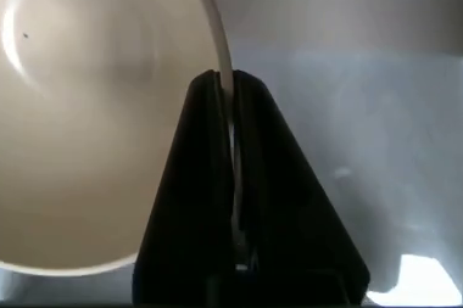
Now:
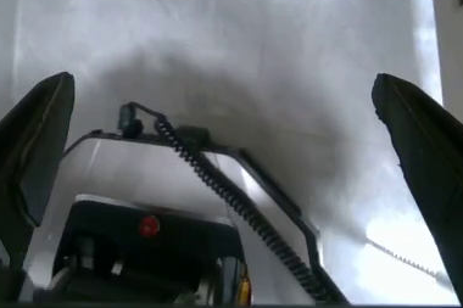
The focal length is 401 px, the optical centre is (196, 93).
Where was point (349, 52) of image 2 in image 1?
[394, 125]
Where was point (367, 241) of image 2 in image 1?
out of view
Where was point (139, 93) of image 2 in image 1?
hidden
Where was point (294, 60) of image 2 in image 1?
[326, 130]
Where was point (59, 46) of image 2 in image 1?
hidden
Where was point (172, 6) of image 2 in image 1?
hidden
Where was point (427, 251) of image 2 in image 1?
out of view
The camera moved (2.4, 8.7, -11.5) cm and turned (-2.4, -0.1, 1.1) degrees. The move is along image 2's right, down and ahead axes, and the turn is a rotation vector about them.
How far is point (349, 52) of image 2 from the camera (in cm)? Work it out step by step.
Match in image 1: (394, 125)
Lens distortion: small
Without the rotation = (394, 125) rotated by (2.4, 0.1, -1.1) degrees = (395, 104)
Shift in y = 104 - 52 = 52 px
Pixels from centre = 104 - 93 = 11 px
Depth = (focal length · move down - pixels from centre · move ahead) / shift = (401 · 8.7 - 11 · (-11.5)) / 52 = (3488.7 - (-126.5)) / 52 = 3615.2 / 52 = 69.5 cm
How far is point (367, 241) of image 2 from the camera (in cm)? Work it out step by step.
Match in image 1: out of view, so can't triangulate
Estimated depth ≈ 70.2 cm
